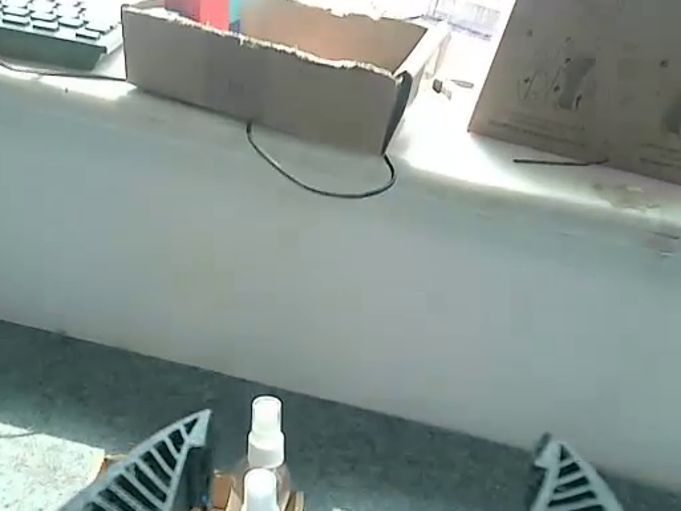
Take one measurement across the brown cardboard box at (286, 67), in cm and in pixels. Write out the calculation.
Actual size ≈ 18.2 cm
Edges: (124, 40), (415, 90)
Apparent size = √((415 - 124)² + (90 - 40)²) = 295 px
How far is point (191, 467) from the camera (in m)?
0.114
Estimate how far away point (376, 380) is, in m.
0.543
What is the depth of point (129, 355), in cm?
57.7
